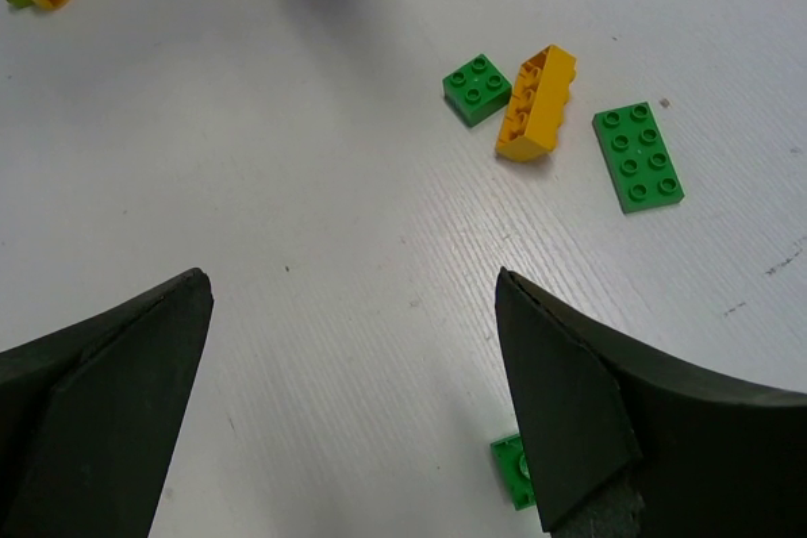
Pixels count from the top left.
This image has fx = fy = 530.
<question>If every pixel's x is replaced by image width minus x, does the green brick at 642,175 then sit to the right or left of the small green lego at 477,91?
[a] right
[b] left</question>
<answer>b</answer>
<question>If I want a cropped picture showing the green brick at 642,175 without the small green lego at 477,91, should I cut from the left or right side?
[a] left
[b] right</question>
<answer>a</answer>
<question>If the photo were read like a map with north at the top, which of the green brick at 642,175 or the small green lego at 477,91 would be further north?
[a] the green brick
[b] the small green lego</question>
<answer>b</answer>
